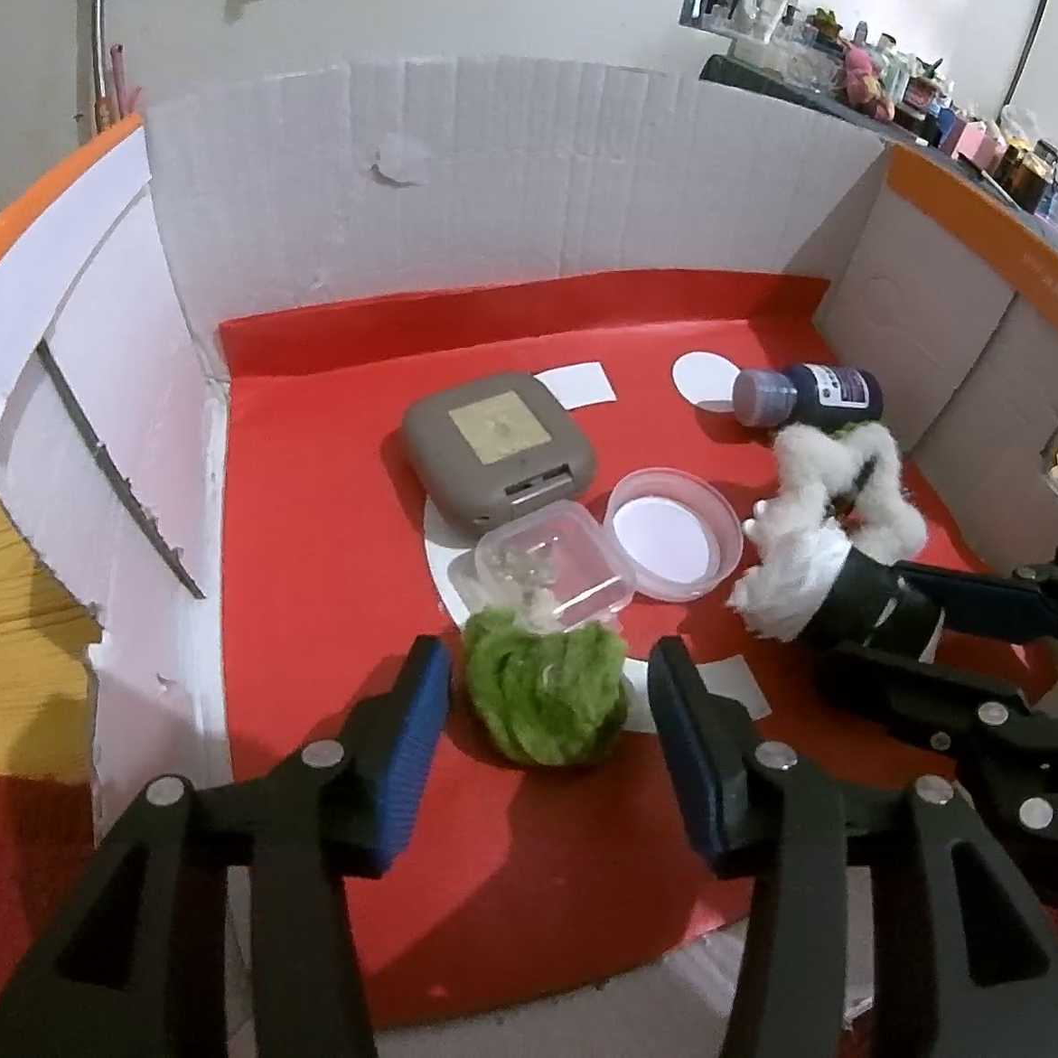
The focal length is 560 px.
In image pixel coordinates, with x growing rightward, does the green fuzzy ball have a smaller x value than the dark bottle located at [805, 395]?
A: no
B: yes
B
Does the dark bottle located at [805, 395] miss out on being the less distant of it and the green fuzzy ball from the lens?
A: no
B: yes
B
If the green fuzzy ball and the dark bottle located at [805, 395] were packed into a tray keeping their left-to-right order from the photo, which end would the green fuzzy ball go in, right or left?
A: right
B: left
B
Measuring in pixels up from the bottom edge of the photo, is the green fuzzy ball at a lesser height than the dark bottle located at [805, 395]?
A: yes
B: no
A
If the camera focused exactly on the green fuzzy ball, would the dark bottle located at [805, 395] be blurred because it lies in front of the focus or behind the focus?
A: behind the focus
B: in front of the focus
A
